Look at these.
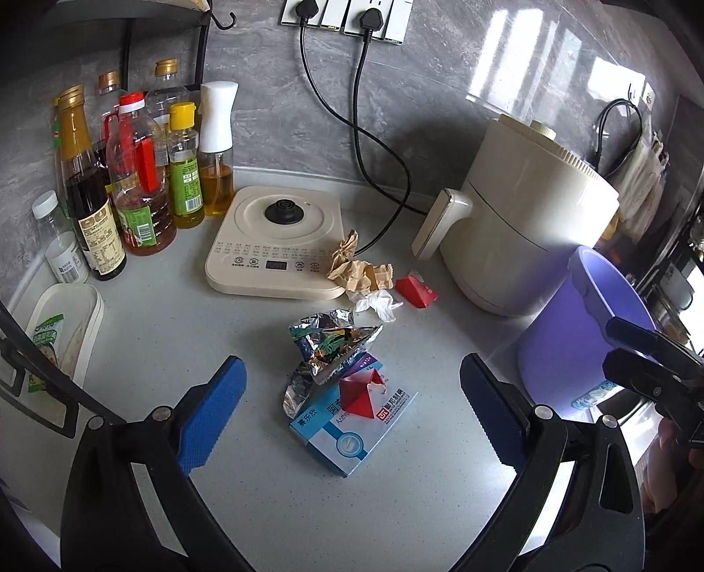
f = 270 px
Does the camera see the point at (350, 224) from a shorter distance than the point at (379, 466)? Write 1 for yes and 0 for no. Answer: 0
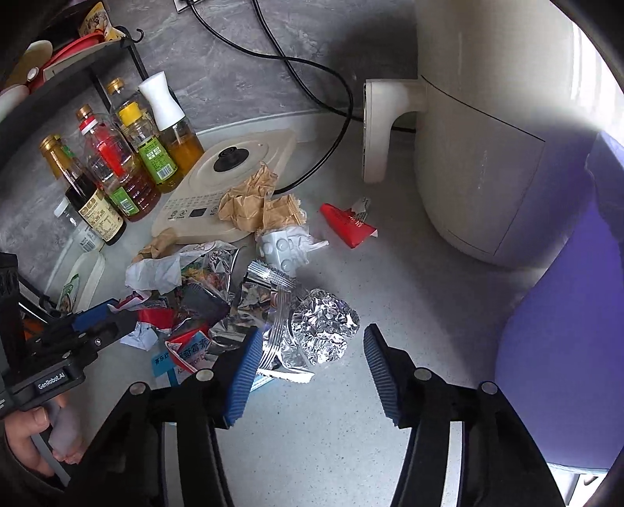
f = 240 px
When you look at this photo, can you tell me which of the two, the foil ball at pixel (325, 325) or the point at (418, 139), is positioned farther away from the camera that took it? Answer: the point at (418, 139)
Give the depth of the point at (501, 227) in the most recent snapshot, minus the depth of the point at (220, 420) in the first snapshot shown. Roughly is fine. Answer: 56mm
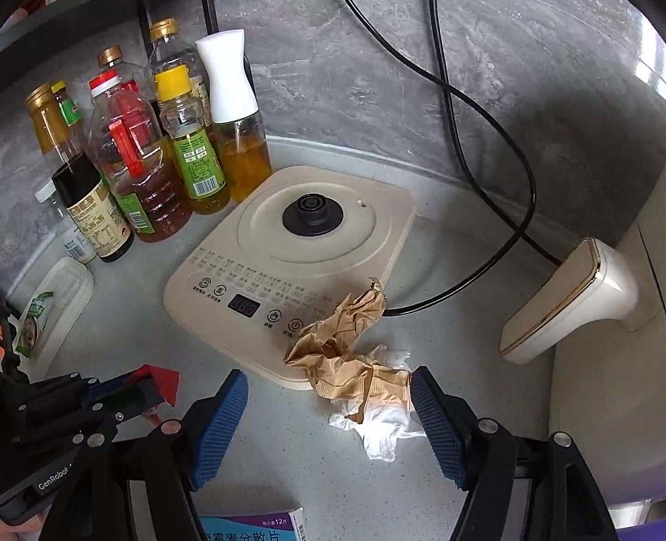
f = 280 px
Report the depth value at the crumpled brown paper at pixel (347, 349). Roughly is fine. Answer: 158mm
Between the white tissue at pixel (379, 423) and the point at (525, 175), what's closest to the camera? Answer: the white tissue at pixel (379, 423)
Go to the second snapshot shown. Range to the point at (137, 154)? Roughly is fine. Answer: 295mm
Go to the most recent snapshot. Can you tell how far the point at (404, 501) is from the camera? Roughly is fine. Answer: 132mm
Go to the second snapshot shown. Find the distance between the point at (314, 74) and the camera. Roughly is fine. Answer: 262mm
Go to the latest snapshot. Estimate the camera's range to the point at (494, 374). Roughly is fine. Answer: 183mm
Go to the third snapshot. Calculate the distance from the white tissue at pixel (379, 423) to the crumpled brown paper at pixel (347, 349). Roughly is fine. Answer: 52mm
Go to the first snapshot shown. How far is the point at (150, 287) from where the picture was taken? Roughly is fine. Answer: 265mm
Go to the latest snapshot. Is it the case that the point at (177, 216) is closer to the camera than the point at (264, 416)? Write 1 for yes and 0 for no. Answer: 0
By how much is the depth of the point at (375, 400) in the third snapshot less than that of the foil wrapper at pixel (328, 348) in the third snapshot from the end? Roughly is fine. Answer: 72mm
